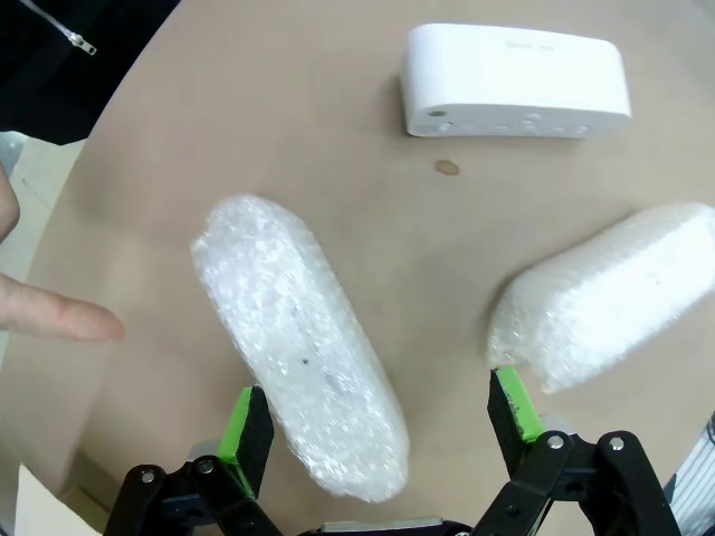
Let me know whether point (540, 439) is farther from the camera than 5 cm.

Yes.

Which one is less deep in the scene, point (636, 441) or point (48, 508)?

Point (636, 441) is closer to the camera.

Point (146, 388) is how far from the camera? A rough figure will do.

Depth: 27 cm.

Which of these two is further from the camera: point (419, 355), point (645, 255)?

Point (419, 355) is further away.

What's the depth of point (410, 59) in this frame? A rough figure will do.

19 cm, roughly.

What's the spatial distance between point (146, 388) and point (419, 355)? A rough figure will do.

The distance is about 20 cm.

